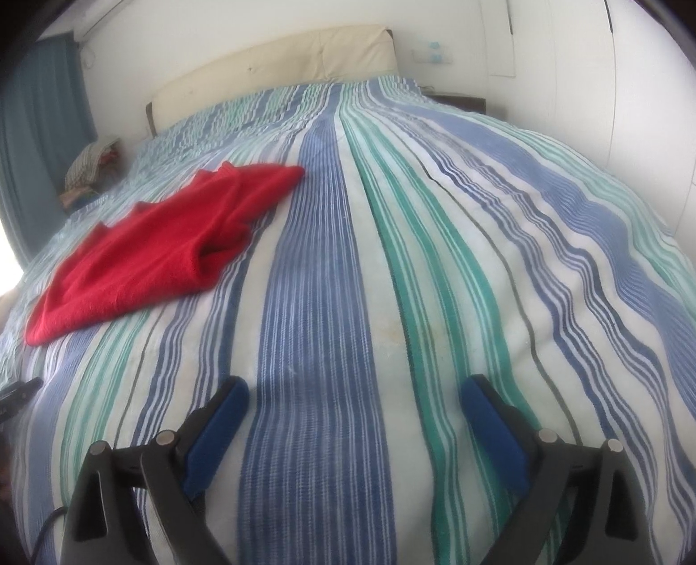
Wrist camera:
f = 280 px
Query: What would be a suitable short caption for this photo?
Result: Red cloth on a striped bed
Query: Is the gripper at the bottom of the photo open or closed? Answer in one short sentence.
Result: The gripper is open.
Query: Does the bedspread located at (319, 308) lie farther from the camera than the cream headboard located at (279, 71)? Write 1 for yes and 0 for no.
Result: 0
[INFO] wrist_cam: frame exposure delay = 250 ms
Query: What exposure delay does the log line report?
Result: 250 ms
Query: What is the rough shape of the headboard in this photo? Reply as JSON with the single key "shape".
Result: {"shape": "rectangular"}
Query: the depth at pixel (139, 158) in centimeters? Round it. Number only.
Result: 125
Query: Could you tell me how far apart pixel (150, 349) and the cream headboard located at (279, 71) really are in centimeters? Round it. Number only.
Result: 164
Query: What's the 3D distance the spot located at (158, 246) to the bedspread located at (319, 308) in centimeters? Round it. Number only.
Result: 17
